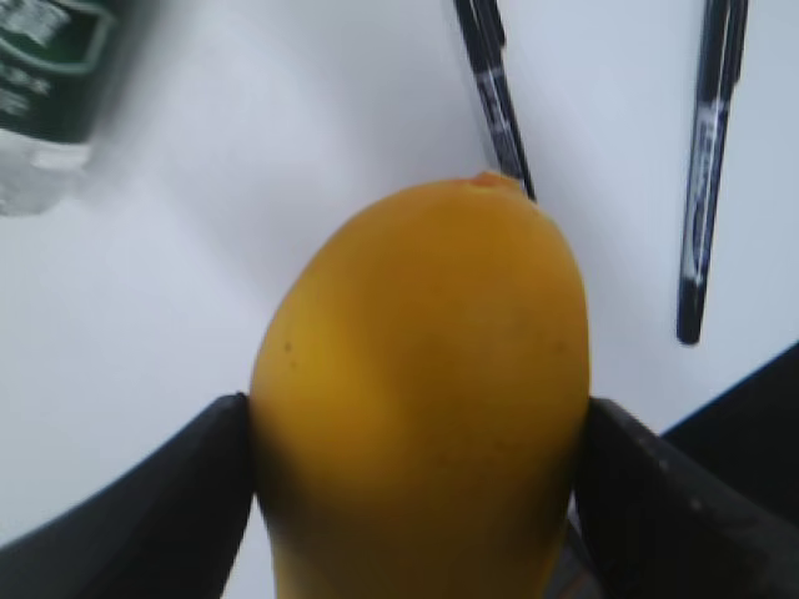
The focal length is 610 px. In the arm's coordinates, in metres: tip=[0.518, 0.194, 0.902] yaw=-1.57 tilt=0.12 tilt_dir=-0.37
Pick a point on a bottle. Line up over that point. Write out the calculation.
Bottle: at (59, 44)
Going straight down, the gripper lands at: (413, 459)
Gap right in the image ≈ -0.088 m
Gap up in the image ≈ 0.082 m
Image right, in the arm's axes = (cos(yaw), sin(yaw)) = (cos(-1.57), sin(-1.57)) = (0.001, -1.000)
Image up, in the arm's axes = (-sin(yaw), cos(yaw)) = (1.000, 0.001)
Move = gap right × image right + gap up × image up = -0.088 × (0.001, -1.000) + 0.082 × (1.000, 0.001) = (0.082, 0.088) m
Goal = tip + move = (0.518, 0.194) + (0.082, 0.088) = (0.600, 0.282) m
Distance to move = √(0.082² + 0.088²) = 0.120 m
Lined up before moving (within 0.02 m)? 0.120 ≥ 0.02, so no
